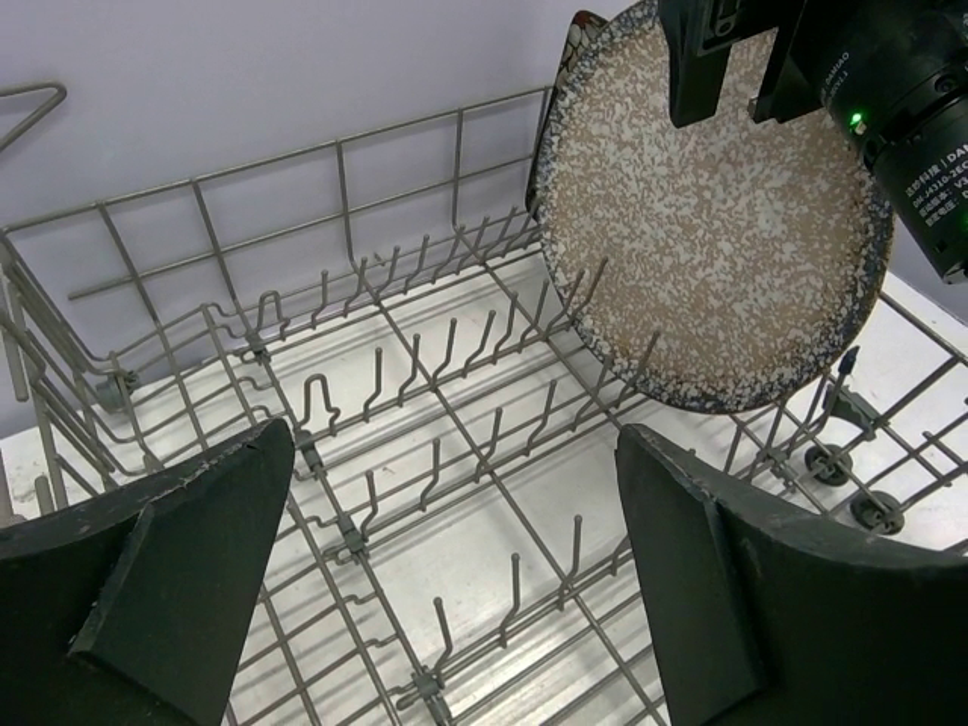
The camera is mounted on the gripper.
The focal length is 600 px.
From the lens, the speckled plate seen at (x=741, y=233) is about 37 centimeters away.
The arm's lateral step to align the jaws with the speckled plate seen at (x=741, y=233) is 17 centimeters to the right.
